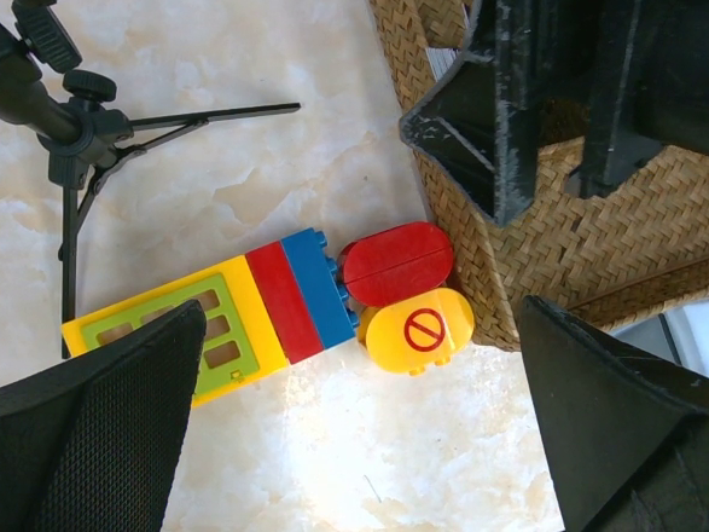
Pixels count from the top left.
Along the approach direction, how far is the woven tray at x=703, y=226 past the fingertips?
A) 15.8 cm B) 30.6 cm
A) 15.8 cm
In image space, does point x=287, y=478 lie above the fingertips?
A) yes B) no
B) no
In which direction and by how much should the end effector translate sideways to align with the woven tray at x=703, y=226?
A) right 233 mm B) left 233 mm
A) right 233 mm
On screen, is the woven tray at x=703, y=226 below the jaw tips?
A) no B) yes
A) no
